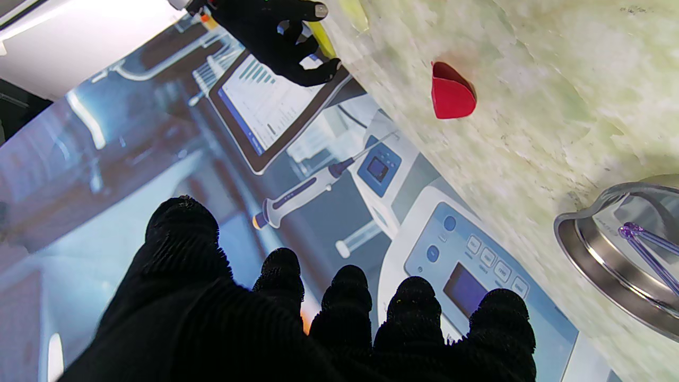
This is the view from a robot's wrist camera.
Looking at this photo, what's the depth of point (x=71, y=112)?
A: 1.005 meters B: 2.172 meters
A
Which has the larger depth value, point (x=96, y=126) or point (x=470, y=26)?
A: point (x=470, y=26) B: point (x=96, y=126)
B
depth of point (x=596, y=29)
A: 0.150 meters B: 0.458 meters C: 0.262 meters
A
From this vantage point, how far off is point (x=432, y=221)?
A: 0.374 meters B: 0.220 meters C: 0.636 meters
C
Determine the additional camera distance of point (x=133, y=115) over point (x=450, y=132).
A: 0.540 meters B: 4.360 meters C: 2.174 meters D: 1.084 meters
A
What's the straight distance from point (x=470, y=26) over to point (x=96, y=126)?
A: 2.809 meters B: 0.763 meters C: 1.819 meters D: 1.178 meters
D
